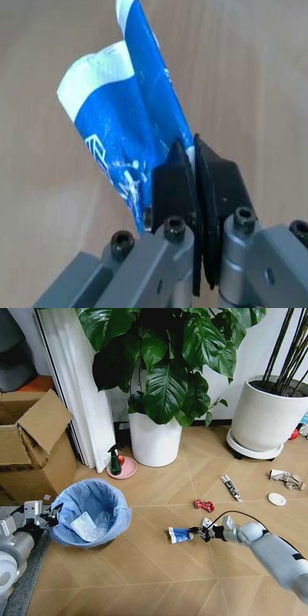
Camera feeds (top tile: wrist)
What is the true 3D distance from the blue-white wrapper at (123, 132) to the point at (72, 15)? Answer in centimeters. 27.5 cm
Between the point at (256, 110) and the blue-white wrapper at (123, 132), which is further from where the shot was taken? The point at (256, 110)
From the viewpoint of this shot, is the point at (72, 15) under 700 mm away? Yes
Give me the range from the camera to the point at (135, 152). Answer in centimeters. 15.6 cm
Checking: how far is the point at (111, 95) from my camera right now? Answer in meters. 0.165 m
